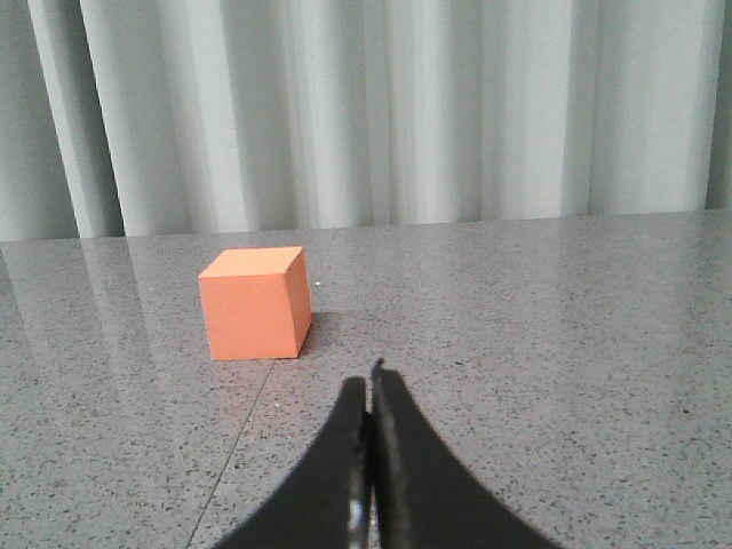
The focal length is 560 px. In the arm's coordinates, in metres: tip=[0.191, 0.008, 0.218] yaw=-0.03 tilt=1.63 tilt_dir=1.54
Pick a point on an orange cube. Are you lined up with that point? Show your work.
Orange cube: pixel (253, 304)
Going straight down, the gripper lands: below the image
Gap right in the image ≈ -0.083 m
Gap up in the image ≈ 0.249 m
Image right, in the arm's axes = (cos(yaw), sin(yaw)) = (cos(-0.03), sin(-0.03)) = (1.000, -0.030)
Image up, in the arm's axes = (-sin(yaw), cos(yaw)) = (0.030, 1.000)
Move = gap right × image right + gap up × image up = -0.083 × (1.000, -0.030) + 0.249 × (0.030, 1.000) = (-0.076, 0.251) m
Goal = tip + move = (0.191, 0.008) + (-0.076, 0.251) = (0.115, 0.259) m
Length of the move = √((-0.076)² + 0.251²) = 0.262 m
Lined up (within 0.02 m)? 0.262 ≥ 0.02, so no
